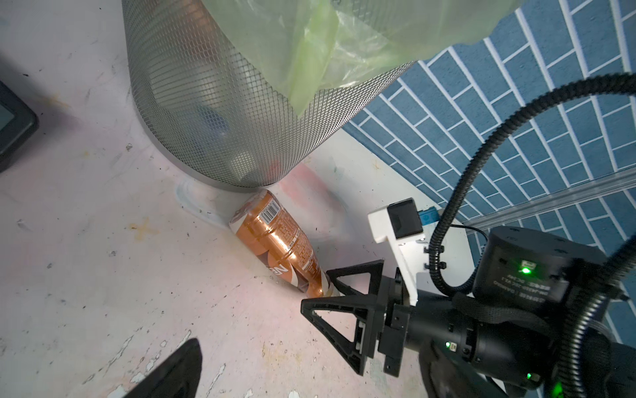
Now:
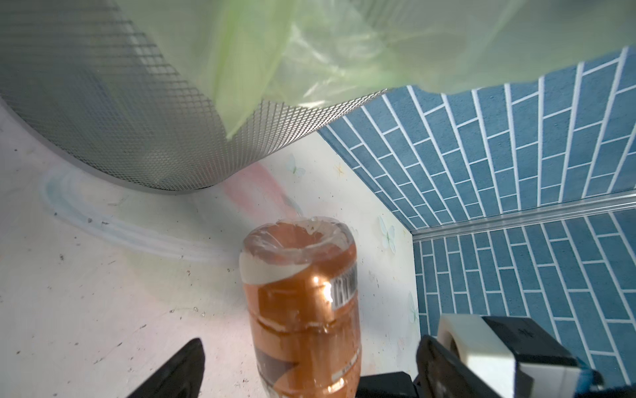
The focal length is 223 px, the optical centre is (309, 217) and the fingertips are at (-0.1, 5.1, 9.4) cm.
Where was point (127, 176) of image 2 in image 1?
[222, 177]
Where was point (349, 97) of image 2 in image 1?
[371, 76]
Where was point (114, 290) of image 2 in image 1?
[218, 258]
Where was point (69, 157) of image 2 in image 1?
[187, 170]
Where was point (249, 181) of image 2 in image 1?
[300, 180]
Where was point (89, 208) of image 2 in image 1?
[199, 203]
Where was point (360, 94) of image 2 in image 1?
[377, 73]
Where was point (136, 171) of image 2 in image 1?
[228, 172]
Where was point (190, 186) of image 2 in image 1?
[261, 182]
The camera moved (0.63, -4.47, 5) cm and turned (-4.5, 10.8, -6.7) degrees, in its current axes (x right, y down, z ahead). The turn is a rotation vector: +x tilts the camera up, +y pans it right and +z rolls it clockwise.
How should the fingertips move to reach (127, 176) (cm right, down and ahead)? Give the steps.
In image 1: (222, 177)
Lens distortion: small
With the camera's turn undone = (222, 177) rotated by (4.5, -10.8, 6.7) degrees = (174, 140)
Disparity in x = 174 - 127 = 47 px
Pixels from centre = 174 - 309 = -135 px
Depth = (focal length × move right - pixels from centre × move ahead) / disparity = (223 × 0.63 - (-135) × 5) / 47 = (140.49 - (-675)) / 47 = 815.49 / 47 = 17.4 cm
Right of the camera ≈ -14.2 cm
Down from the camera ≈ -3.0 cm
Offset = (right, down, depth) - fingertips = (-14.2, -3.0, 17.4) - (-0.1, 5.1, 9.4) = (-14.1, -8.1, 8.0) cm
Between the fingers? no
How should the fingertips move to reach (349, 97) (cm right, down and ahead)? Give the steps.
In image 1: (371, 76)
Lens distortion: small, but non-square pixels can throw off triangulation
Depth ≈ 8.4 cm
Right of the camera ≈ 1.5 cm
Down from the camera ≈ -4.2 cm
Offset = (right, down, depth) - fingertips = (1.5, -4.2, 8.4) - (-0.1, 5.1, 9.4) = (1.6, -9.3, -1.0) cm
Between the fingers? no
